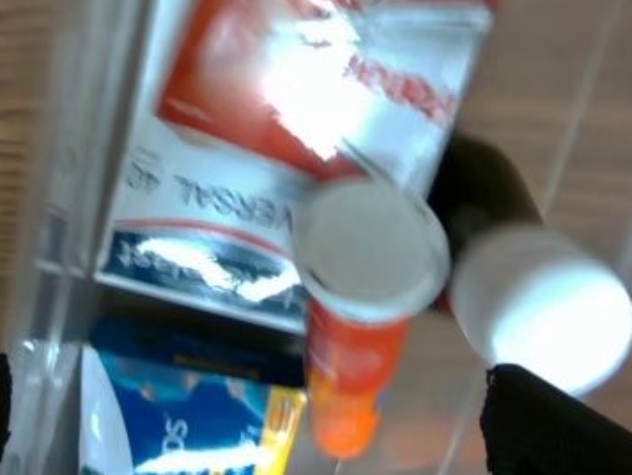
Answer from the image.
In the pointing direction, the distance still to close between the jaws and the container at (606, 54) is 0.141 m.
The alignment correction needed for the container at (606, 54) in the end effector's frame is 0.135 m right and 0.022 m up.
